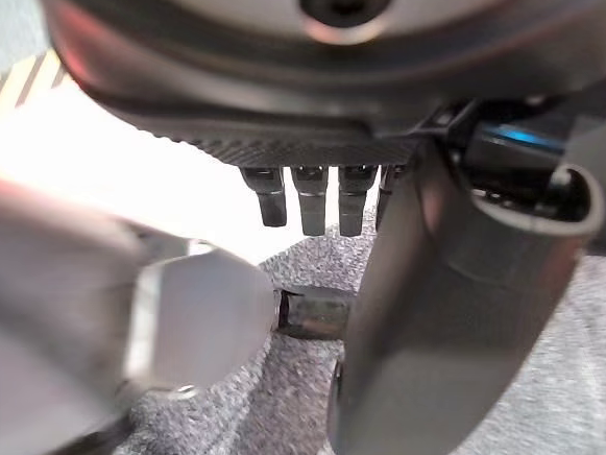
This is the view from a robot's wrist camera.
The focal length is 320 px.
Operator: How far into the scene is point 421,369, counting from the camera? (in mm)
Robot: 64 mm
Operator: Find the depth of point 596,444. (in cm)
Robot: 36.1 cm
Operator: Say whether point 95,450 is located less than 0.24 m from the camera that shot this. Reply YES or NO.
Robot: YES
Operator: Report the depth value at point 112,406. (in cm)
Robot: 10.2 cm
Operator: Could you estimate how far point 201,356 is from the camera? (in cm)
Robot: 14.2 cm
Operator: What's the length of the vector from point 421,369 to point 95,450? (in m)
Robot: 0.115 m
